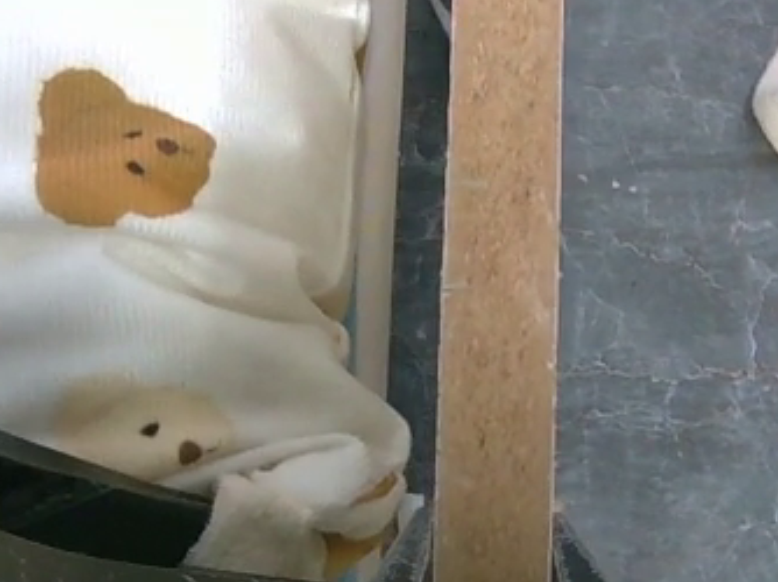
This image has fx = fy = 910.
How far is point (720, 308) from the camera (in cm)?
36.5
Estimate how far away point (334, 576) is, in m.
0.180
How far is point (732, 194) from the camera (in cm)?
37.1
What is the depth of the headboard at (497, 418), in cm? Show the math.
Real size ≈ 1.2 cm
Edges: (439, 417), (555, 420)
Size in the image = √((555 − 439)² + (420 − 417)²) = 116 px
Distance from the camera = focal length × real size ÷ size in the image = 910 × 1.2 ÷ 116 = 9.4 cm
